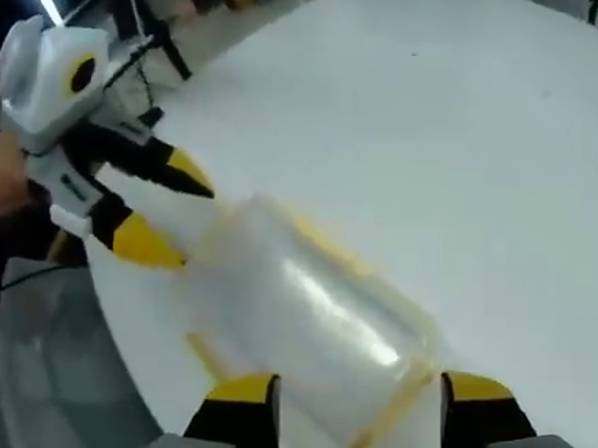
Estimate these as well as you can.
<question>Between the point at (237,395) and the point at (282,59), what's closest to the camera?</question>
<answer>The point at (237,395) is nearer the lens.</answer>
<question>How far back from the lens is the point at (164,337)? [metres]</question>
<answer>Roughly 0.272 m.</answer>
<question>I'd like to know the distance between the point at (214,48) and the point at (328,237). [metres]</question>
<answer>The distance is about 3.647 m.</answer>
